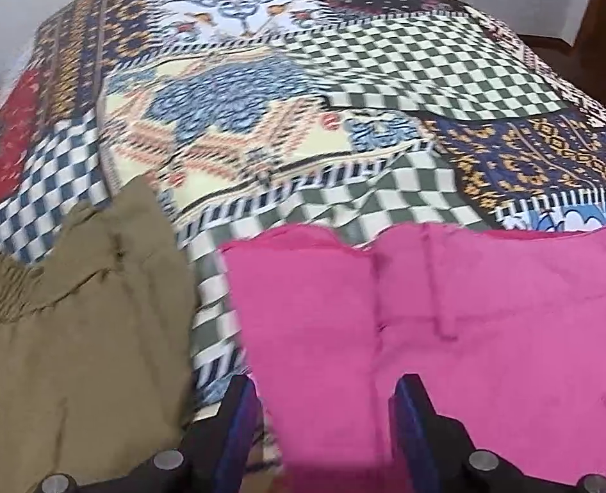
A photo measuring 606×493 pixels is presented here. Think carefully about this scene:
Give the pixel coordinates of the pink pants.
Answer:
(504,348)

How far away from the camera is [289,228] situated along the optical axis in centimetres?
17.9

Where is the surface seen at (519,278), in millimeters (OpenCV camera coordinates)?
(95, 12, 155)

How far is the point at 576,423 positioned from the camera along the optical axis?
0.116 metres

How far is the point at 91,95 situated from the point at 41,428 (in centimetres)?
30.0

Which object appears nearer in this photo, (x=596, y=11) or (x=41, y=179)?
(x=41, y=179)

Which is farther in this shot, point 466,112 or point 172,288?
point 466,112

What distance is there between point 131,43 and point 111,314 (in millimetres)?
337

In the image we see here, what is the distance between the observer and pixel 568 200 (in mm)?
222

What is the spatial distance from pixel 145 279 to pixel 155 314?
0.107ft

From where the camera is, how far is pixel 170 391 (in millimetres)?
132

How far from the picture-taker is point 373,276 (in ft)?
0.520

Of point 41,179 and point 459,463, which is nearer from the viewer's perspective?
point 459,463

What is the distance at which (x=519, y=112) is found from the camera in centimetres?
32.2

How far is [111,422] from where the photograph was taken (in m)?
0.131

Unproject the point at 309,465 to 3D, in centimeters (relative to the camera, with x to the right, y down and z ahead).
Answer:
(0.1, 7.1, 11.4)

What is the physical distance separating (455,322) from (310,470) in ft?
0.251

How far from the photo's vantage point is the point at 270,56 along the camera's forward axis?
336 mm
